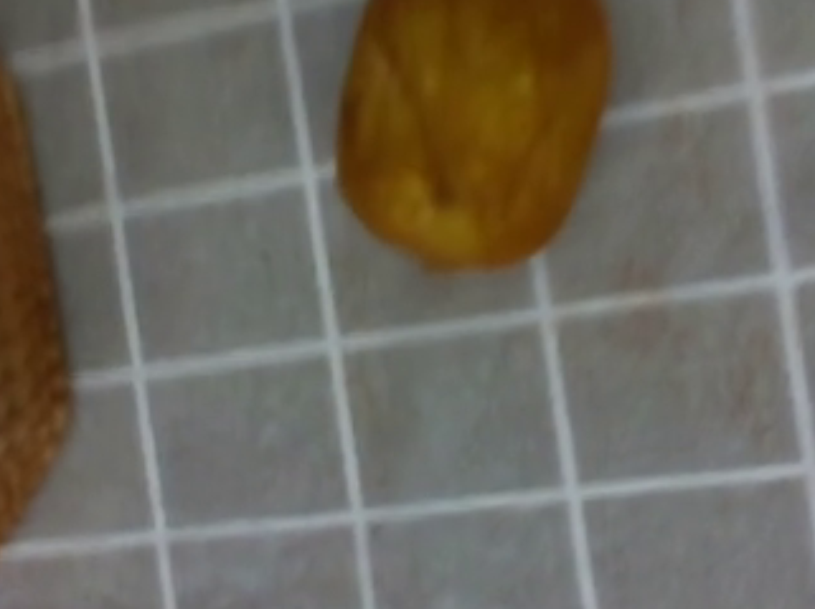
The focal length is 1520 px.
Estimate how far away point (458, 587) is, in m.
0.349
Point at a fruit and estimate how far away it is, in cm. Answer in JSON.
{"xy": [478, 74], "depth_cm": 29.0}
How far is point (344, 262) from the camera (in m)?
0.351
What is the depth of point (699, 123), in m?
0.332
